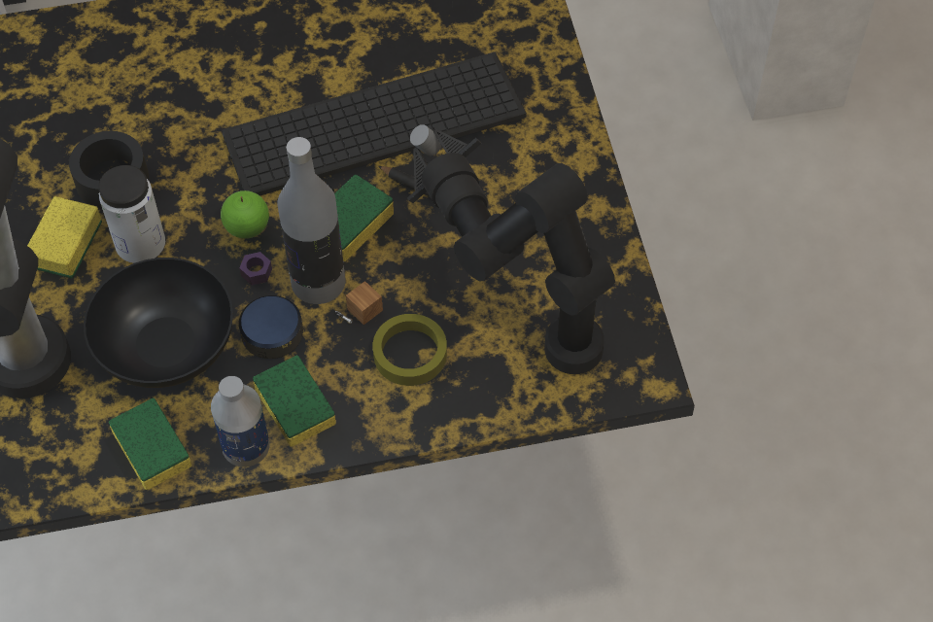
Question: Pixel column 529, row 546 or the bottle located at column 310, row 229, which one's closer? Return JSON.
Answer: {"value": "bottle located at column 310, row 229"}

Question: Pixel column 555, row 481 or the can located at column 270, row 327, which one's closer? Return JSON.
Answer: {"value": "can located at column 270, row 327"}

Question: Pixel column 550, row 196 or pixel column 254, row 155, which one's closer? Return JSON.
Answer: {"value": "pixel column 550, row 196"}

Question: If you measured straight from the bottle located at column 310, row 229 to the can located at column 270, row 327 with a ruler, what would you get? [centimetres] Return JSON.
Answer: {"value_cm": 17}

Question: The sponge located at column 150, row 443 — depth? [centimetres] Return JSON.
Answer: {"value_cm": 210}

